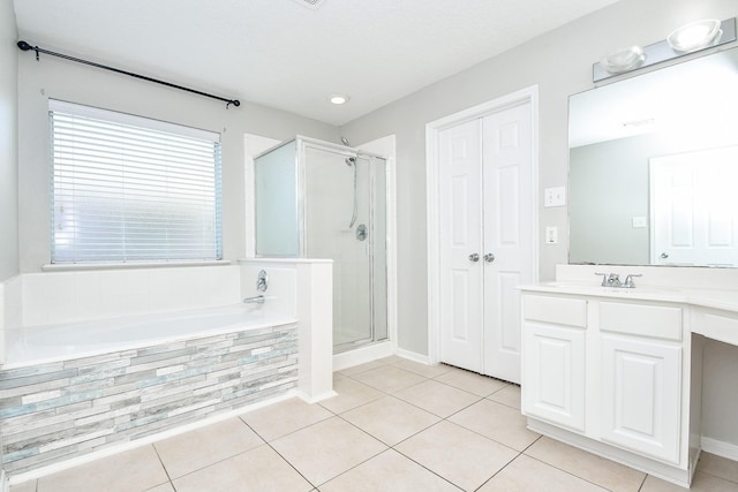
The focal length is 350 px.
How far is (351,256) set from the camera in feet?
9.94

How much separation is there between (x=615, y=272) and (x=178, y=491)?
7.76 ft

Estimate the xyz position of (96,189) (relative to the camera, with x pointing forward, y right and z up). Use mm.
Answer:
(2449, -1926, 399)

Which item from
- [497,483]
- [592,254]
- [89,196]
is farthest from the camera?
[89,196]

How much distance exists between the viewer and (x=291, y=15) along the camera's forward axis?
79.7 inches

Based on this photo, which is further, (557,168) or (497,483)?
(557,168)

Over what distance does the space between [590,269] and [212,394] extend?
2.29 m

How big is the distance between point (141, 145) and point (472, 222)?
8.55 feet

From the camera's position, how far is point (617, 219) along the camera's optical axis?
6.39 feet

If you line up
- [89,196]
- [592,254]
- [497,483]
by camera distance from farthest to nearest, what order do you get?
[89,196] > [592,254] > [497,483]

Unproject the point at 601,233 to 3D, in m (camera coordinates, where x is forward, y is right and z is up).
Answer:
(1.99, 1.33, 0.07)

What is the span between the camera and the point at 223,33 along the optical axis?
217cm

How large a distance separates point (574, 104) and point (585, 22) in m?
0.46

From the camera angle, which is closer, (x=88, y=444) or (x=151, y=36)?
(x=88, y=444)

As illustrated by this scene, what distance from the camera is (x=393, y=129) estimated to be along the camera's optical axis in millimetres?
3221

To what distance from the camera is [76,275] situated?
2346mm

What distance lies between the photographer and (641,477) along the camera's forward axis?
146 centimetres

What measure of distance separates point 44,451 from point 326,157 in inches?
92.7

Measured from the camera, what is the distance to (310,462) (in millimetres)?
1586

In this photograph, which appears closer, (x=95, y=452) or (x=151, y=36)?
(x=95, y=452)

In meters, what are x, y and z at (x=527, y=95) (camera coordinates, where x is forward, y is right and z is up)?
(2.29, 1.05, 1.00)

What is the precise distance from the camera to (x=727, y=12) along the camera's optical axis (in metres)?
1.61

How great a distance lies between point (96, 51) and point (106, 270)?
149cm
